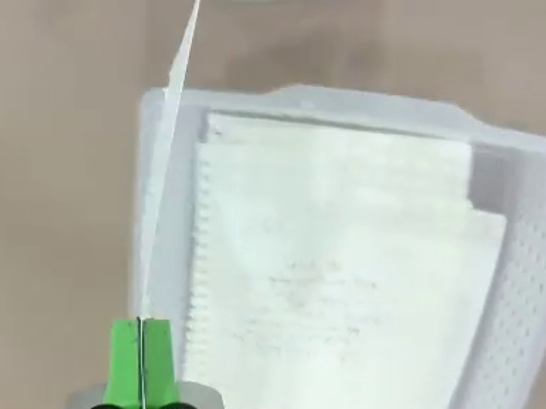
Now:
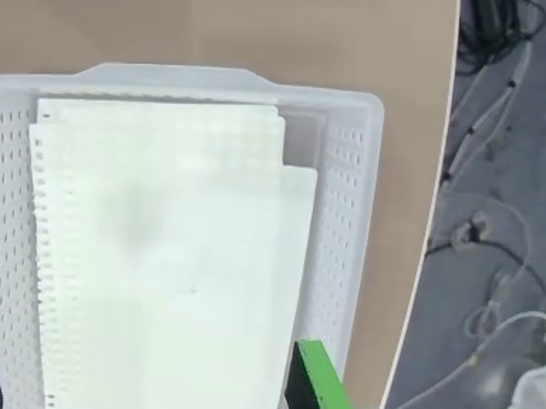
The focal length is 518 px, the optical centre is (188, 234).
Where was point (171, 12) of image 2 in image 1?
[358, 27]
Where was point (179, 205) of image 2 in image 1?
[354, 242]
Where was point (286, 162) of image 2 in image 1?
[472, 206]
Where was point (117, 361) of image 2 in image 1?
[264, 399]
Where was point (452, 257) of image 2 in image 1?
out of view
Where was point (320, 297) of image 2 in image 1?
[491, 358]
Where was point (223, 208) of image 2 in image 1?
[401, 250]
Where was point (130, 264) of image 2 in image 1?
[293, 301]
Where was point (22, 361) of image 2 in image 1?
hidden
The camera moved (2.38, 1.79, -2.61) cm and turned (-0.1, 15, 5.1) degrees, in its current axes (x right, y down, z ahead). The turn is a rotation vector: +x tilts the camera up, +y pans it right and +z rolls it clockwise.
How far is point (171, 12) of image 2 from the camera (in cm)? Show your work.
In image 1: (358, 27)
Lens distortion: too large to triangulate
Depth by eye ≈ 30.2 cm
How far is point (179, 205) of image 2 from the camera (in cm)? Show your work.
In image 1: (354, 242)
Lens distortion: too large to triangulate
Depth by eye ≈ 33.2 cm
